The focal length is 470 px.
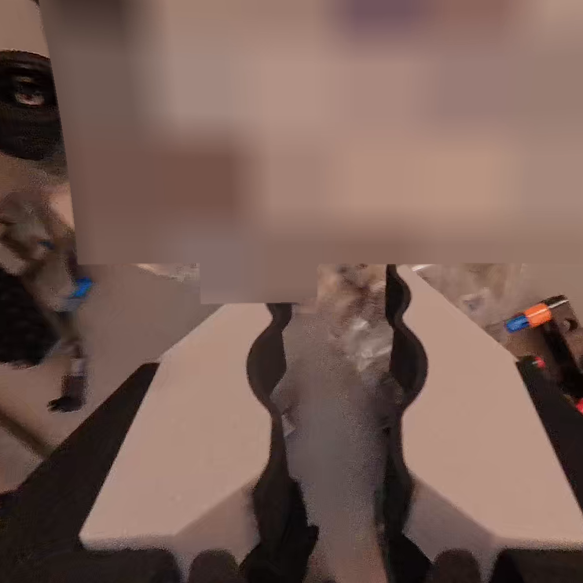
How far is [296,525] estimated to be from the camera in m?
0.193

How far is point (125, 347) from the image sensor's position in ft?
0.713

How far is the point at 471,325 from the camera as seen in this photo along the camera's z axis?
0.100 metres

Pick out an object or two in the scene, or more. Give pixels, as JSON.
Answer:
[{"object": "clear bag", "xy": [360, 334]}]

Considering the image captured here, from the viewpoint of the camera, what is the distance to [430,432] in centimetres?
7.5

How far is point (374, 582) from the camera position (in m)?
0.186

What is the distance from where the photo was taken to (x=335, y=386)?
0.657 ft

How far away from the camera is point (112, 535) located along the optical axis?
0.064 meters

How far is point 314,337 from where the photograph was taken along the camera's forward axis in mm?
205
